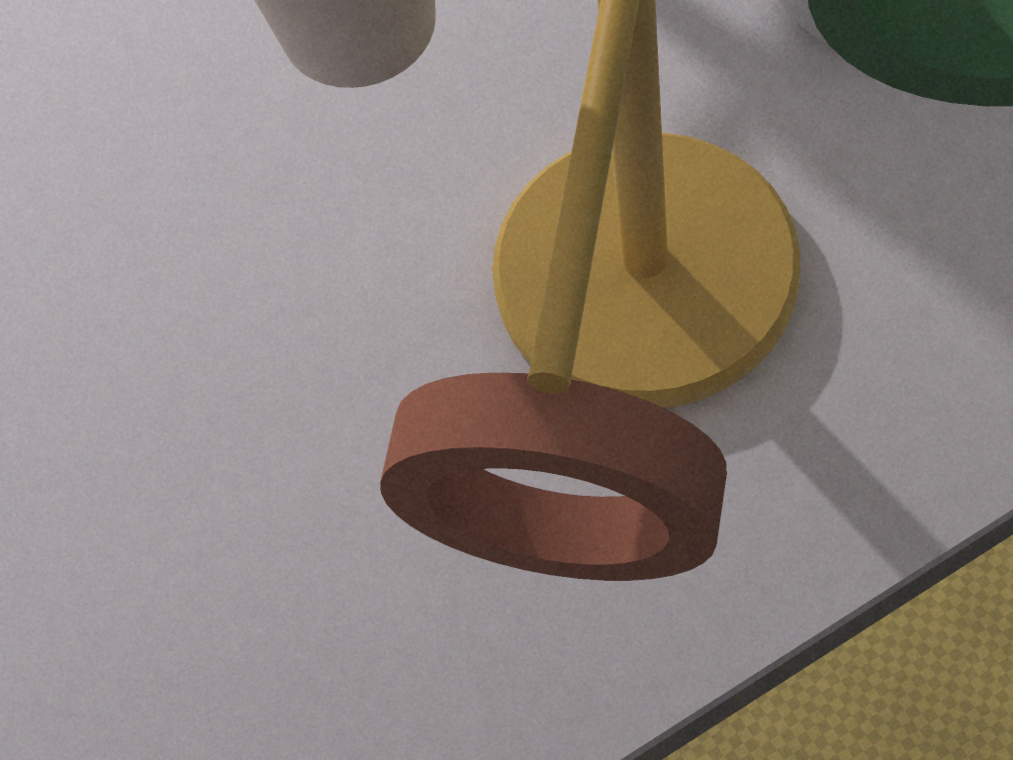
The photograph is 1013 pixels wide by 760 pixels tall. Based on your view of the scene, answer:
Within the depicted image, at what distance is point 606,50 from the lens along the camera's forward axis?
22.19 inches

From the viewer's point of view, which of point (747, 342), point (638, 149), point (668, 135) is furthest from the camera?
point (668, 135)

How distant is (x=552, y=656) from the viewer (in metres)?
0.695

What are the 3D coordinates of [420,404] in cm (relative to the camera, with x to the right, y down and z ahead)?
(-2.6, 0.7, 54.8)

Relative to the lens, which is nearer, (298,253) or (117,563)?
(117,563)

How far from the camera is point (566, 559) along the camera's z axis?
0.600 metres

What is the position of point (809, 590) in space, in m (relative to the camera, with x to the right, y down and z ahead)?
(0.115, 0.080, 0.695)

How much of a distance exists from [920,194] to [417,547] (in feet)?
0.841

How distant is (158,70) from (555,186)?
0.199 m

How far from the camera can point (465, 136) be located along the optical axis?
801 mm

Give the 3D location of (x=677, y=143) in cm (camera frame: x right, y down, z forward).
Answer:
(7.2, -9.9, 77.2)

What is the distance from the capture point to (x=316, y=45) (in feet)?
1.850

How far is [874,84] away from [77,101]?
14.00 inches

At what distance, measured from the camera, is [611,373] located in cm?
72.8

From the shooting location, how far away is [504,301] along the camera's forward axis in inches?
29.44

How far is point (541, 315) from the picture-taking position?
522mm

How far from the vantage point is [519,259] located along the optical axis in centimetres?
75.5

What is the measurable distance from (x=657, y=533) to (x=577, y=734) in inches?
5.18

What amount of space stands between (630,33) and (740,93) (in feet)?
0.769

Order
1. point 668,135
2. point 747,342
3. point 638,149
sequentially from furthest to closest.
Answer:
point 668,135
point 747,342
point 638,149

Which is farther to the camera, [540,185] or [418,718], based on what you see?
[540,185]

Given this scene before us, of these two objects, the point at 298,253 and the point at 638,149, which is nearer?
the point at 638,149

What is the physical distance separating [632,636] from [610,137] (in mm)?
223
